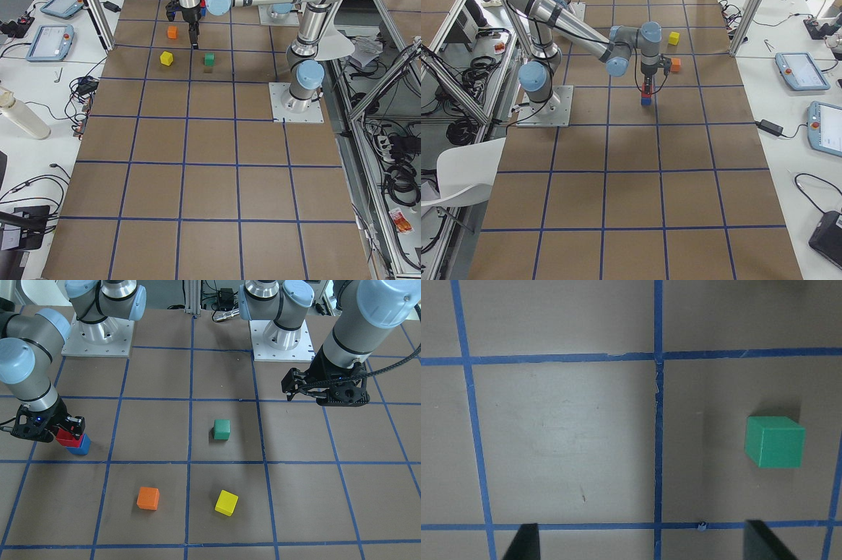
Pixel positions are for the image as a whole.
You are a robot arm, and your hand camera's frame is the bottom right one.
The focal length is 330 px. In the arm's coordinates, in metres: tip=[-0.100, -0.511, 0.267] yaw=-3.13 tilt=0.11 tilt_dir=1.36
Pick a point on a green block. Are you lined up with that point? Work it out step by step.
Green block: at (774, 441)
Where the gripper would land: (628, 406)
Offset right in the picture ≈ 0.165 m
Offset up in the picture ≈ -0.032 m
Picture right, in the arm's axes = (cos(yaw), sin(yaw)) = (cos(-3.13), sin(-3.13)) = (-1.000, -0.012)
Picture up, in the arm's axes = (-sin(yaw), cos(yaw)) = (0.012, -1.000)
Move = offset right × picture right + offset up × picture up = 0.165 × (-1.000, -0.012) + (-0.032) × (0.012, -1.000) = (-0.165, 0.030) m
Target = tip + move = (-0.100, -0.511) + (-0.165, 0.030) = (-0.265, -0.481) m
Distance to move = √((-0.165)² + 0.030²) = 0.168 m
Lined up (within 0.02 m)? 0.168 ≥ 0.02, so no
